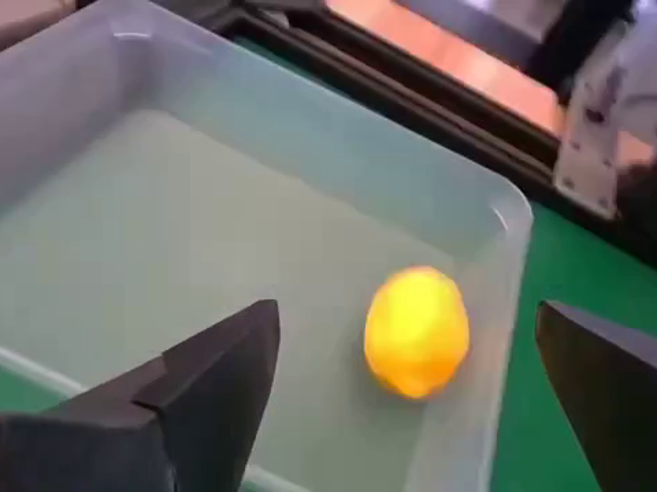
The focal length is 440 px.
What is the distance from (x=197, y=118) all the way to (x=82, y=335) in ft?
0.511

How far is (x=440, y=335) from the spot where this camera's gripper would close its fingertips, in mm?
97

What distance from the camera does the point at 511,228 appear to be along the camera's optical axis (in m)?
0.241

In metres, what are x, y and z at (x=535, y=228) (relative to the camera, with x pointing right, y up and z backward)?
(0.156, 0.013, -0.320)

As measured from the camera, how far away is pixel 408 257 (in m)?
0.277

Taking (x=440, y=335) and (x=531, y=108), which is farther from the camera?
(x=531, y=108)

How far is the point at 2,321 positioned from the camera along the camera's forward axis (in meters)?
0.211

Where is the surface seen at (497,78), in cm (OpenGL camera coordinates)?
(16.8, 16.7, -42.6)

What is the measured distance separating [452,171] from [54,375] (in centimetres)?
22.3

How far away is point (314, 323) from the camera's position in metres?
0.240

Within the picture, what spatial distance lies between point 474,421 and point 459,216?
13.4cm

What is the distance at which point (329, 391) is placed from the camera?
220 millimetres

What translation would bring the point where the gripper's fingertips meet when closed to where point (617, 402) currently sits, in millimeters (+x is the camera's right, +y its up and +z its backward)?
(32, -8, 34)

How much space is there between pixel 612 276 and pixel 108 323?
326 mm

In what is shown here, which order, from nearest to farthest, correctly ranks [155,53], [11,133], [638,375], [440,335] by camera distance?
[638,375]
[440,335]
[11,133]
[155,53]

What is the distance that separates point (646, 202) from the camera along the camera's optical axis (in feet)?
0.991

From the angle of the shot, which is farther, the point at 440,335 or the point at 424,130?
the point at 424,130

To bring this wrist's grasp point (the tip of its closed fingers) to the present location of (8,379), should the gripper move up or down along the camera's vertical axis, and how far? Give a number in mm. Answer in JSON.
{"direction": "down", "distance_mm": 37}

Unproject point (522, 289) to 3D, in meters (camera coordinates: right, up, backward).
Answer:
(0.129, -0.029, -0.284)

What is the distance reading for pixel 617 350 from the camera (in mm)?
74

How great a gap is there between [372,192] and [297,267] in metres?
0.072

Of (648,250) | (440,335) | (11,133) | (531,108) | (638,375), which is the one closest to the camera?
(638,375)

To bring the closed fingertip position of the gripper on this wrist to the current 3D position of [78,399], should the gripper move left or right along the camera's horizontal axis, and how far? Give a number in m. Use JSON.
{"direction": "left", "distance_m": 0.055}

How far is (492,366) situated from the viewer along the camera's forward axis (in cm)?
18.3

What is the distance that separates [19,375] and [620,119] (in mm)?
476

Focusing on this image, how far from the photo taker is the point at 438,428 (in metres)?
0.206

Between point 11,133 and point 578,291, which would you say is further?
point 578,291
